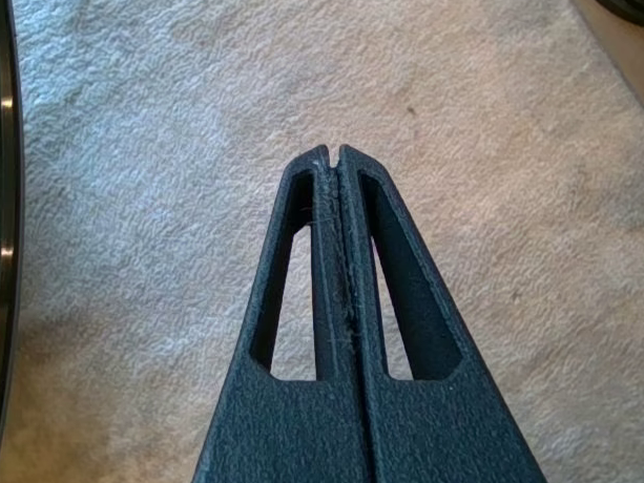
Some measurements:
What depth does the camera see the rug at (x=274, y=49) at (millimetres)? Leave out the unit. 681
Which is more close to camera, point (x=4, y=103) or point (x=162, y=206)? point (x=4, y=103)
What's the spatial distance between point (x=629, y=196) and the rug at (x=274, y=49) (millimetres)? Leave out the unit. 381
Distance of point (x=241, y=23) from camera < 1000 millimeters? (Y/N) Y
